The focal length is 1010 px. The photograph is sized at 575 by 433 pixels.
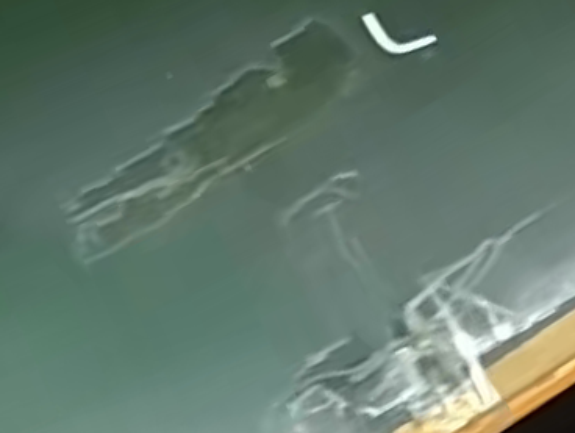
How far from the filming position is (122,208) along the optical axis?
1.591 ft

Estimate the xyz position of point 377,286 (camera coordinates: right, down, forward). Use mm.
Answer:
(42, 32, 471)

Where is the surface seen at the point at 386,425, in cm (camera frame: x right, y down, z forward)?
(4.3, 9.0, 44.4)

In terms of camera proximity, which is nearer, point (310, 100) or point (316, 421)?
point (316, 421)

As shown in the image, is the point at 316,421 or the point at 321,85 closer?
the point at 316,421

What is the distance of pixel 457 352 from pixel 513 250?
55 millimetres

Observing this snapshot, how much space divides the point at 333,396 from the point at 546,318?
0.10m

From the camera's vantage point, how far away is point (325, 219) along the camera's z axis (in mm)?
483

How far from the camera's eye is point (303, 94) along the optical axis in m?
0.50

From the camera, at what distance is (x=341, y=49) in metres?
0.51

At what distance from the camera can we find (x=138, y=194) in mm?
487

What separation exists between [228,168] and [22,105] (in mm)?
115

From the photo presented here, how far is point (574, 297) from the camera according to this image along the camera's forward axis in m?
0.46

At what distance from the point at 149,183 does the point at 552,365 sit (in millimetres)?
206

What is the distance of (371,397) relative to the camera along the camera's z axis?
17.61 inches

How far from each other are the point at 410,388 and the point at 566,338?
75mm

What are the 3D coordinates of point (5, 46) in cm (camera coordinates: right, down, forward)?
(-14.3, -8.7, 52.0)

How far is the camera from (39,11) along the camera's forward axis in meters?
0.52

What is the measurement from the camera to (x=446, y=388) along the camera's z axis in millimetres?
448

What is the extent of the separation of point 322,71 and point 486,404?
0.586 feet
